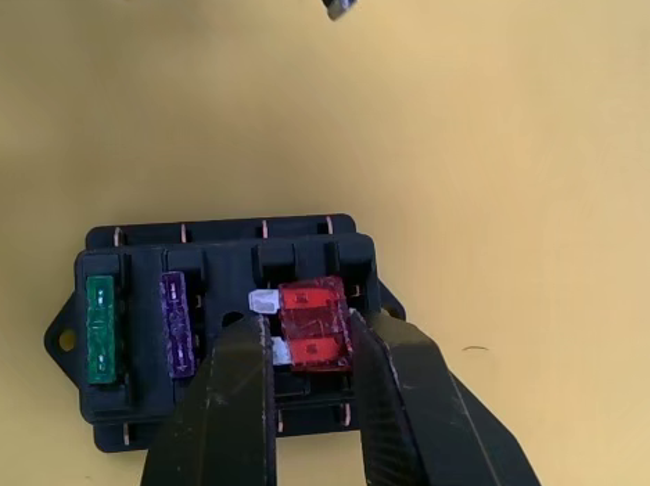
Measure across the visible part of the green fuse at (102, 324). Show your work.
True size: about 2.1 cm
Edge pixels: (102, 276), (102, 384)
Apparent size = 384 - 276 = 108 px
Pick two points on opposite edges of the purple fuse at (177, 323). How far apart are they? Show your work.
True size: about 2.1 cm
Edge pixels: (171, 271), (184, 377)
Apparent size = sqrt((184 - 171)^2 + (377 - 271)^2) = 107 px
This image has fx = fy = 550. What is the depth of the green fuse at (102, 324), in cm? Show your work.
Distance from the camera = focal length * true size / apparent size = 550 * 2.1 / 108 = 10.7 cm
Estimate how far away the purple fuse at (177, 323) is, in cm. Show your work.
Distance from the camera = focal length * true size / apparent size = 550 * 2.1 / 107 = 10.8 cm
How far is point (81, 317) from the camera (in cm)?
10.7
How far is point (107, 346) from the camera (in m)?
0.103
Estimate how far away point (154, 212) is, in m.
0.132
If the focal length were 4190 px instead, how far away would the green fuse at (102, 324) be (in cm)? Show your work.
Distance from the camera = focal length * true size / apparent size = 4190 * 2.1 / 108 = 81.5 cm
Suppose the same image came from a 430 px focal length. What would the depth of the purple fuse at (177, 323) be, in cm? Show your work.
Distance from the camera = focal length * true size / apparent size = 430 * 2.1 / 107 = 8.4 cm
